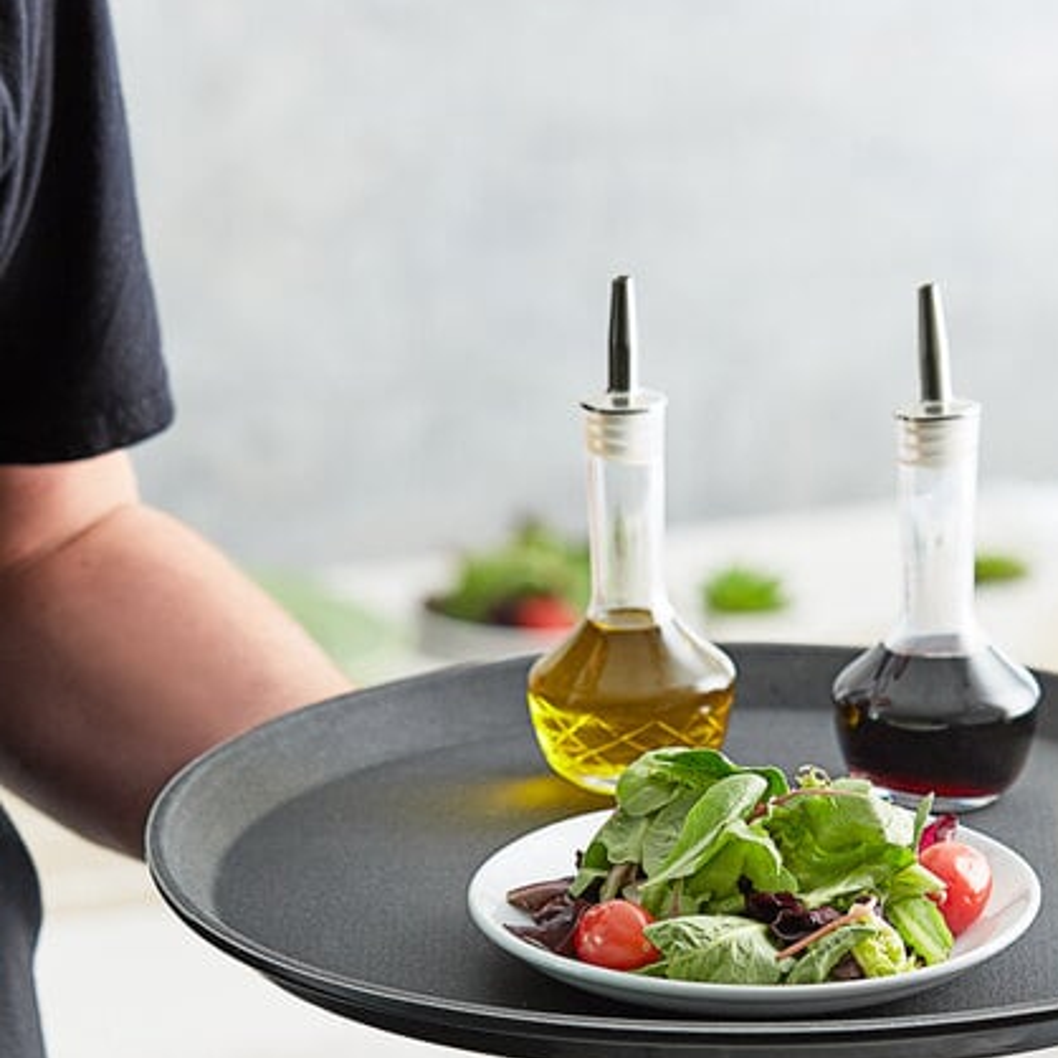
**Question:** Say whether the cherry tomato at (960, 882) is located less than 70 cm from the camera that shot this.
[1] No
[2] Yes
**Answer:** 1

